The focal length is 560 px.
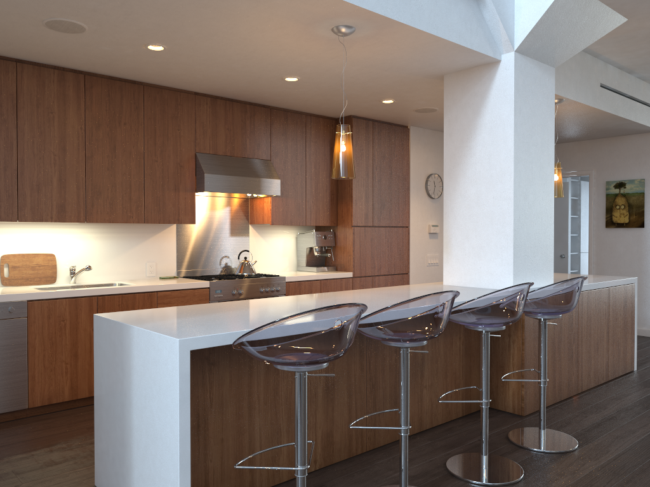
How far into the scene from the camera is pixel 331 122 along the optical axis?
5950 mm

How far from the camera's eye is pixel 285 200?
5.56m

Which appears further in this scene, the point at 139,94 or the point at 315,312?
the point at 139,94

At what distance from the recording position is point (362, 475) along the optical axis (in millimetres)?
2928

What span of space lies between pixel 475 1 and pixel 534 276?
199cm

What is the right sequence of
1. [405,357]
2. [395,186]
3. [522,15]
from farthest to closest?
1. [395,186]
2. [522,15]
3. [405,357]

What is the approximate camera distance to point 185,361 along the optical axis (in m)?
2.16

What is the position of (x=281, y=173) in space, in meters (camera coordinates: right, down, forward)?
(-0.43, -0.69, 5.52)

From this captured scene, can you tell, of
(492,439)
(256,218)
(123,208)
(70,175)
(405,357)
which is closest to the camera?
(405,357)

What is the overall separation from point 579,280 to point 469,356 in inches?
38.9

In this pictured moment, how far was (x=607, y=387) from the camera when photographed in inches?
182

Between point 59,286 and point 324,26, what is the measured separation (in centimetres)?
285

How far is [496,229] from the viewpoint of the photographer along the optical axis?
13.3ft

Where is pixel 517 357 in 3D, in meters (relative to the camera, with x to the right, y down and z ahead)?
(1.33, 0.79, 3.88)

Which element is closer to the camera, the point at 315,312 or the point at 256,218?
the point at 315,312

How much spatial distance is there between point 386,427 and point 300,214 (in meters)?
3.37

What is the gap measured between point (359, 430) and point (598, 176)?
5680 mm

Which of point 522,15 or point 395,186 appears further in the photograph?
point 395,186

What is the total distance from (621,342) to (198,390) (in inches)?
158

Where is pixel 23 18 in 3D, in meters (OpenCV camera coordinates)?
(-1.73, -1.30, 3.23)

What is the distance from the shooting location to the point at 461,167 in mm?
4283

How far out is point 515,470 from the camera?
2.96 m

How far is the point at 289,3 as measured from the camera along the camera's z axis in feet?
9.93
